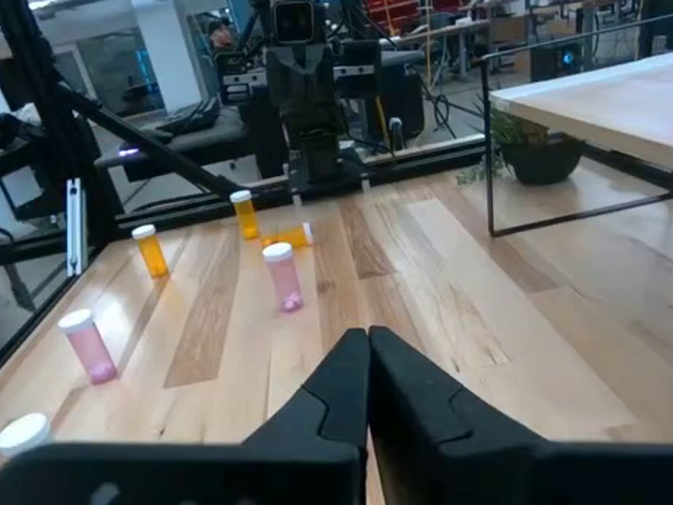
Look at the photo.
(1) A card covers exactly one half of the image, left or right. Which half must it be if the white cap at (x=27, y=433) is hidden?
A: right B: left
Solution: B
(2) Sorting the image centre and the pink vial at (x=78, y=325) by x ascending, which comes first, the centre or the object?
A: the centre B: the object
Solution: B
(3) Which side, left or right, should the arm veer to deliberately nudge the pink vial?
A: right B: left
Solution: B
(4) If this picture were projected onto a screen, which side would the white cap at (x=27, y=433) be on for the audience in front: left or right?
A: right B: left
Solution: B
